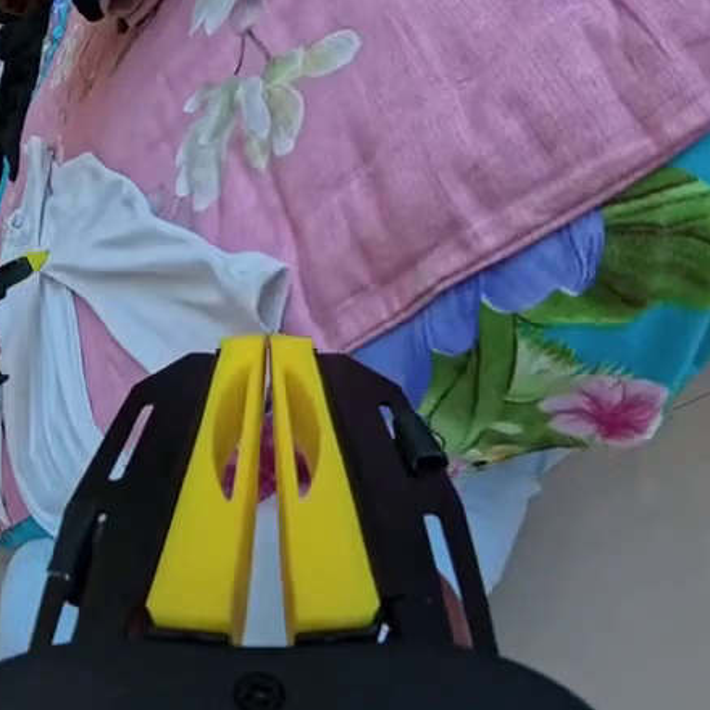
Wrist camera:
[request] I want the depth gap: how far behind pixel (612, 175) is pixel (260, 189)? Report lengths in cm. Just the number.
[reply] 10.8
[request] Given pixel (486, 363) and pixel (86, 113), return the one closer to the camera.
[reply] pixel (486, 363)
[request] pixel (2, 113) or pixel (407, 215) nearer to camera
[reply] pixel (407, 215)
